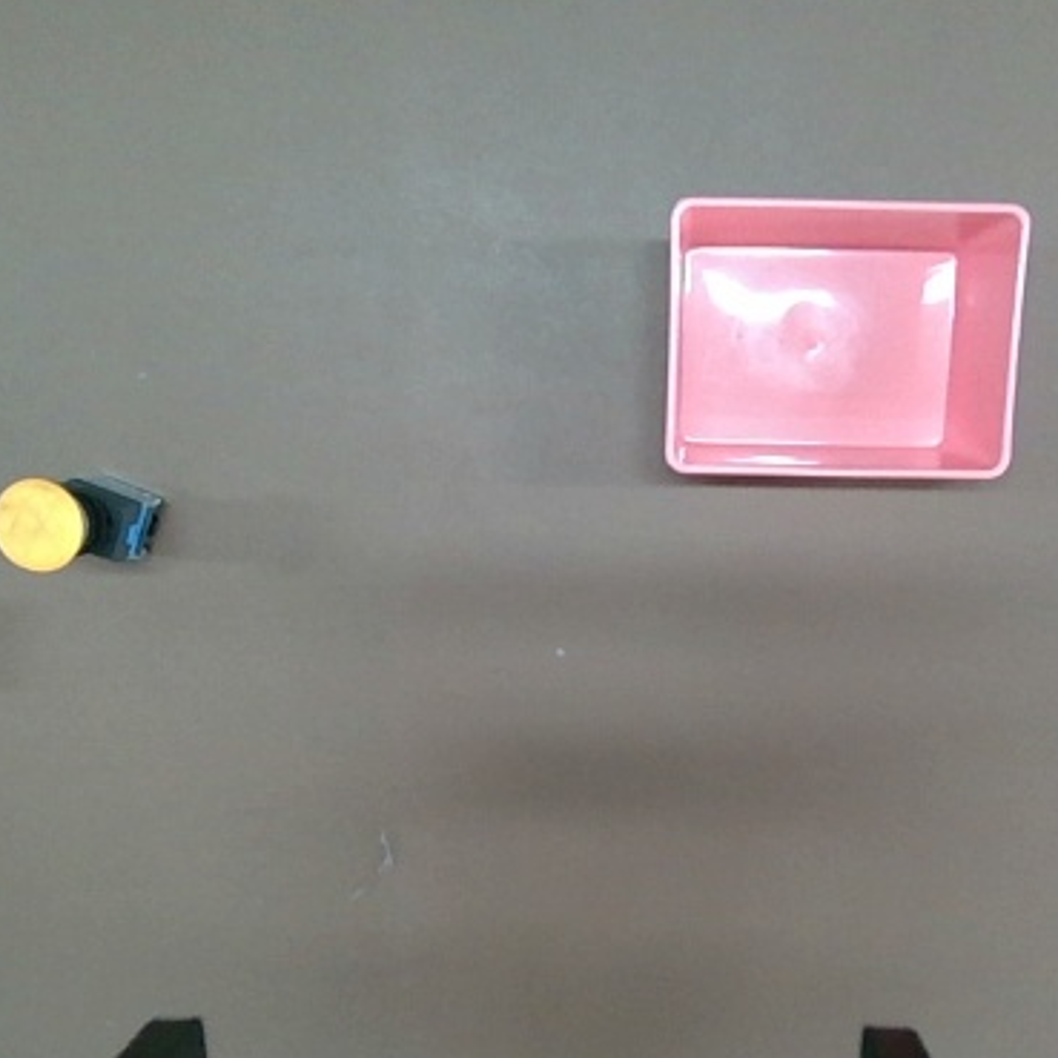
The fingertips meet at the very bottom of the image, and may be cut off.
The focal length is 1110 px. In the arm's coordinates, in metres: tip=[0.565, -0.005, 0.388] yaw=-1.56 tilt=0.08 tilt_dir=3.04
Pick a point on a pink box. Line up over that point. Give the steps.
Pink box: at (847, 342)
Going straight down, the gripper lands at: (594, 620)
Error right in the picture ≈ 0.120 m
Error up in the picture ≈ 0.132 m
Picture right, in the arm's axes = (cos(yaw), sin(yaw)) = (cos(-1.56), sin(-1.56)) = (0.011, -1.000)
Picture up, in the arm's axes = (-sin(yaw), cos(yaw)) = (1.000, 0.011)
Move = error right * picture right + error up * picture up = 0.120 * (0.011, -1.000) + 0.132 * (1.000, 0.011) = (0.133, -0.119) m
Target = tip + move = (0.565, -0.005) + (0.133, -0.119) = (0.698, -0.124) m
Distance to move = sqrt(0.133^2 + (-0.119)^2) = 0.178 m
Already lined up (within 0.02 m)? 0.178 >= 0.02, so no
